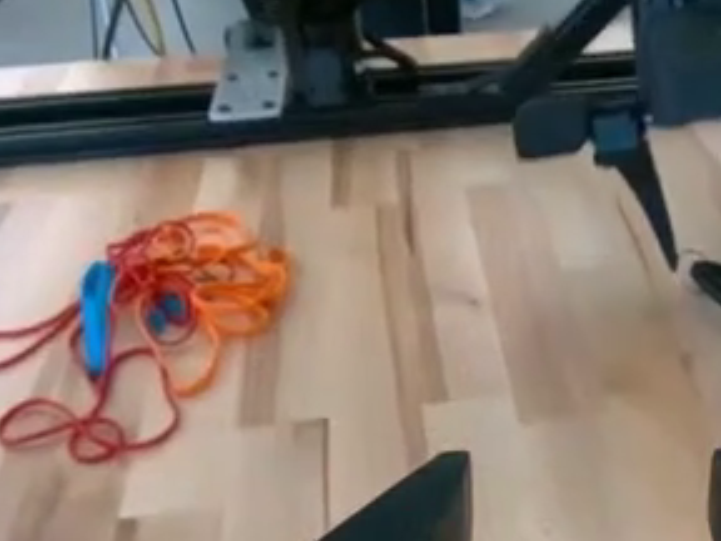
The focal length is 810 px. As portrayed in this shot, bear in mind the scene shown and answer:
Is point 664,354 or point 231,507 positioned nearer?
point 231,507

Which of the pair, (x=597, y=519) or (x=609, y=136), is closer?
(x=597, y=519)

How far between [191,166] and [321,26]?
13.2 cm

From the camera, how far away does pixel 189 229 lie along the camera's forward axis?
510 mm

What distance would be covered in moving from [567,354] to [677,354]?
0.056 m

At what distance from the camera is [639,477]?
33.0 centimetres

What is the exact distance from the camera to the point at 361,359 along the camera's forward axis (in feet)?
1.365

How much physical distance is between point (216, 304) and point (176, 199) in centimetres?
14.3

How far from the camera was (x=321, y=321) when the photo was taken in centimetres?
44.5

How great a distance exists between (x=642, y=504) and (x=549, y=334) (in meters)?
0.116

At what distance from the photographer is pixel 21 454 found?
0.396 meters

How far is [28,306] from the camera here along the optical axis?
48.8cm

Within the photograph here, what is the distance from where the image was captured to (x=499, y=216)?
1.659 ft

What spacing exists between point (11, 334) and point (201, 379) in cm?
11.8

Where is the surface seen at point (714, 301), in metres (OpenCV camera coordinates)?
(0.192, 0.016, 0.414)

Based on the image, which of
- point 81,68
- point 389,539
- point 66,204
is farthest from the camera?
point 81,68

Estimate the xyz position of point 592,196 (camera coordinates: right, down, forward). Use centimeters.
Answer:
(15.0, -4.8, 51.2)

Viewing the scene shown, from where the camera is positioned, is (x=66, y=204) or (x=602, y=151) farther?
(x=66, y=204)

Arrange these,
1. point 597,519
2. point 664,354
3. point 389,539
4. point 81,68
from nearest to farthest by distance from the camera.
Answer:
point 389,539 < point 597,519 < point 664,354 < point 81,68

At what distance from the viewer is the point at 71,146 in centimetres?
62.2

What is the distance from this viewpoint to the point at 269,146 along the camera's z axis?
2.015ft

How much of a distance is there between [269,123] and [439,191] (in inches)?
5.62

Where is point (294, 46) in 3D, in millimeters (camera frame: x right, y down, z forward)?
(-42, -154, 595)
